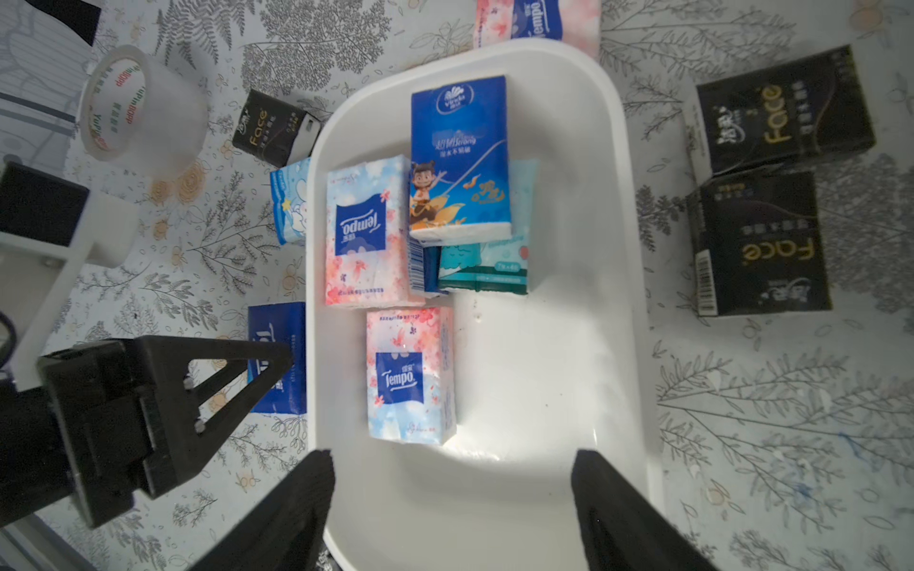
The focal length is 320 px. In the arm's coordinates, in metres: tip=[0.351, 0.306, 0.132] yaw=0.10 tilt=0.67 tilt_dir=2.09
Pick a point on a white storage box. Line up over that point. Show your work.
White storage box: pixel (471, 504)
Where the gripper would land: (508, 398)
Gap right in the picture ≈ -0.024 m
Gap up in the picture ≈ -0.063 m
Picture right, in the arm's axes = (cos(yaw), sin(yaw)) = (cos(0.10), sin(0.10)) = (0.995, 0.100)
Picture up, in the arm's axes = (-sin(yaw), cos(yaw)) = (-0.100, 0.995)
Move = gap right · picture right + gap up · picture up = -0.024 · (0.995, 0.100) + (-0.063) · (-0.100, 0.995) = (-0.018, -0.065) m
Goal = tip + move = (0.351, 0.306) + (-0.018, -0.065) = (0.333, 0.241) m
Length of the move = √((-0.018)² + (-0.065)²) = 0.067 m
Already lined up (within 0.02 m)? 0.067 ≥ 0.02, so no
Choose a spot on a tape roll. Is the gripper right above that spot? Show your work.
Tape roll: pixel (166, 100)
Where the gripper would land: (508, 398)
Gap right in the picture ≈ -0.283 m
Gap up in the picture ≈ 0.221 m
Picture right, in the arm's axes = (cos(yaw), sin(yaw)) = (cos(0.10), sin(0.10)) = (0.995, 0.100)
Picture up, in the arm's axes = (-sin(yaw), cos(yaw)) = (-0.100, 0.995)
Move = gap right · picture right + gap up · picture up = -0.283 · (0.995, 0.100) + 0.221 · (-0.100, 0.995) = (-0.304, 0.192) m
Goal = tip + move = (0.351, 0.306) + (-0.304, 0.192) = (0.047, 0.498) m
Length of the move = √((-0.304)² + 0.192²) = 0.360 m
Lined up (within 0.02 m)? 0.360 ≥ 0.02, so no
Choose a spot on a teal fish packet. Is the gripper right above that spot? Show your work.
Teal fish packet: pixel (487, 266)
Where the gripper would land: (508, 398)
Gap right in the picture ≈ -0.005 m
Gap up in the picture ≈ 0.072 m
Picture right, in the arm's axes = (cos(yaw), sin(yaw)) = (cos(0.10), sin(0.10)) = (0.995, 0.100)
Picture up, in the arm's axes = (-sin(yaw), cos(yaw)) = (-0.100, 0.995)
Move = gap right · picture right + gap up · picture up = -0.005 · (0.995, 0.100) + 0.072 · (-0.100, 0.995) = (-0.012, 0.071) m
Goal = tip + move = (0.351, 0.306) + (-0.012, 0.071) = (0.339, 0.377) m
Length of the move = √((-0.012)² + 0.071²) = 0.072 m
Lined up (within 0.02 m)? 0.072 ≥ 0.02, so no
